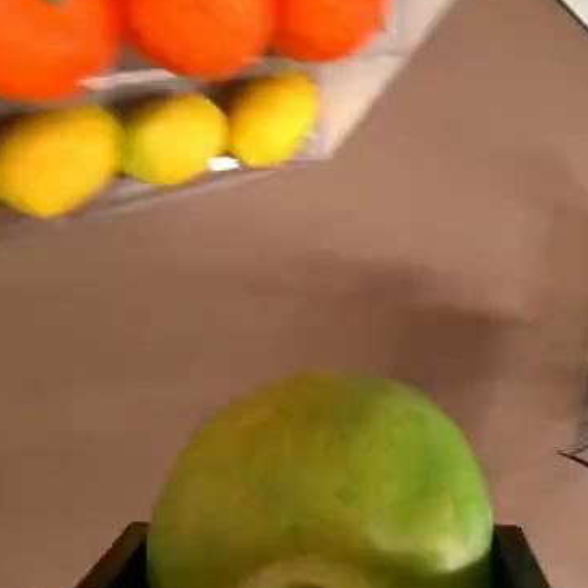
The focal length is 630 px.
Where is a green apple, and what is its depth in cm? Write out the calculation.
Location: (320, 528)
Edge pixels: (148, 544), (489, 544)
Apparent size = 489 - 148 = 341 px
Physical size: about 7.0 cm
Depth = focal length * physical size / apparent size = 630 * 7.0 / 341 = 12.9 cm
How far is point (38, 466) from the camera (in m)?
0.44
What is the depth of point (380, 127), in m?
0.57
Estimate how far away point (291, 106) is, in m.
0.42
